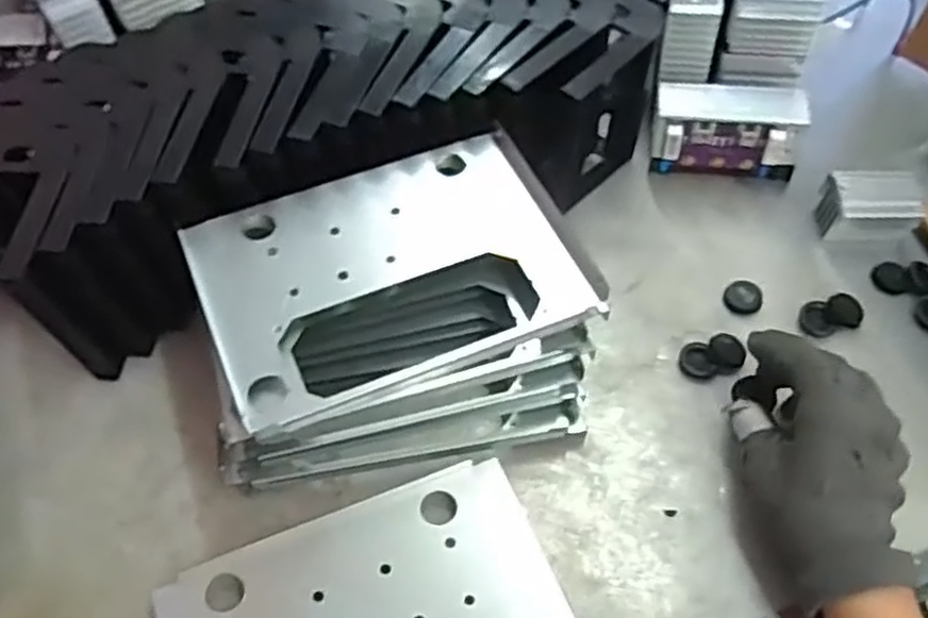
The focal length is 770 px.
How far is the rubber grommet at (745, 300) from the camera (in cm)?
51.7
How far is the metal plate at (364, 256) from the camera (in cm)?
43.5
